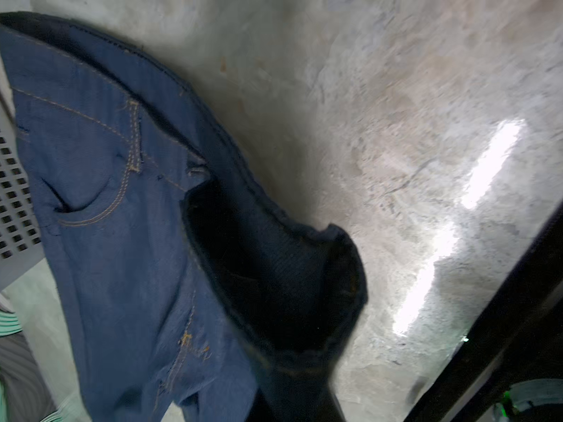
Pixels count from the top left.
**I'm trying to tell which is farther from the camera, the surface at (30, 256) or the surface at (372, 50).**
The surface at (30, 256).

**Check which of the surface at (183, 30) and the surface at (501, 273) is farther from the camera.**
The surface at (183, 30).

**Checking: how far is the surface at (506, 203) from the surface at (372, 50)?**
~4.3in.

